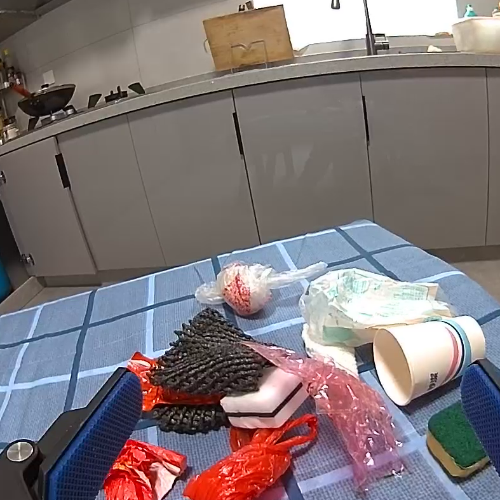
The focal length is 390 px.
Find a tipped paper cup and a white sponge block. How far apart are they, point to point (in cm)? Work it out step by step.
Tipped paper cup: pixel (422, 358), depth ≈ 29.2 cm
White sponge block: pixel (264, 401), depth ≈ 27.9 cm
Gap across the image ≈ 12.6 cm
Depth gap = 29.2 - 27.9 = 1.3 cm
Distance = sqrt(gap across the image^2 + depth gap^2) = sqrt(12.6^2 + 1.3^2) = 12.7 cm
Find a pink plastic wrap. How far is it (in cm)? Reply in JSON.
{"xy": [354, 412], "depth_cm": 26.5}
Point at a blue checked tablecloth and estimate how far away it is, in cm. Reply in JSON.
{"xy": [4, 385], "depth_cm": 38.1}
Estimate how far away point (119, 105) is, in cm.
126.2
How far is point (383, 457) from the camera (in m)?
0.256
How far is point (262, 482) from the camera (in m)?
0.228
